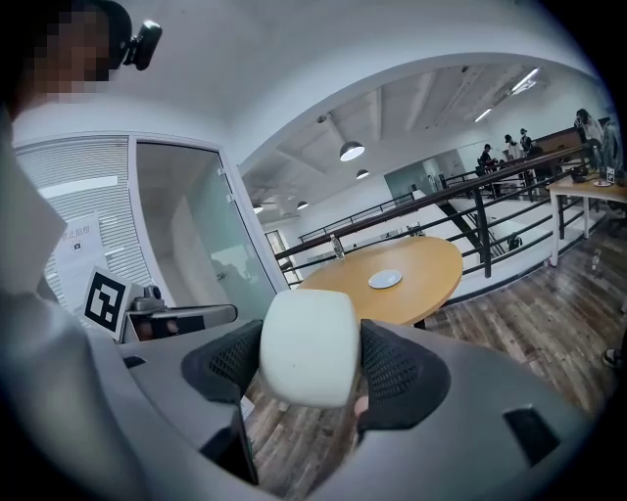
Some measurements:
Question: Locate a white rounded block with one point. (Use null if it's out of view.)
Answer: (307, 345)

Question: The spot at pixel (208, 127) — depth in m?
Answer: 1.23

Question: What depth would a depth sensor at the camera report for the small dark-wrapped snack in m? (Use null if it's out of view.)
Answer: null

